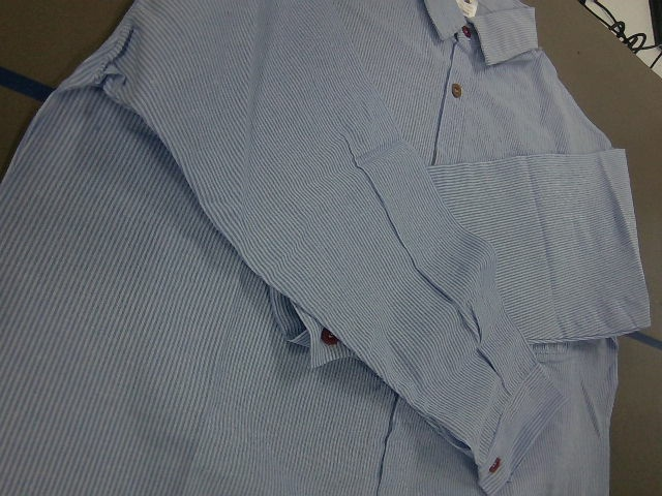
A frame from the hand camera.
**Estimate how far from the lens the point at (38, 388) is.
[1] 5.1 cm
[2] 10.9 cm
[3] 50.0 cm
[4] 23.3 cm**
[4]

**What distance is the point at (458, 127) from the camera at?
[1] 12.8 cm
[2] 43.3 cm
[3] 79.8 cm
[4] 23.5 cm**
[2]

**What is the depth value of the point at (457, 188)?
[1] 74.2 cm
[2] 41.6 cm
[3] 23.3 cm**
[2]

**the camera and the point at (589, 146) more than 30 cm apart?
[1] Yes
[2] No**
[1]

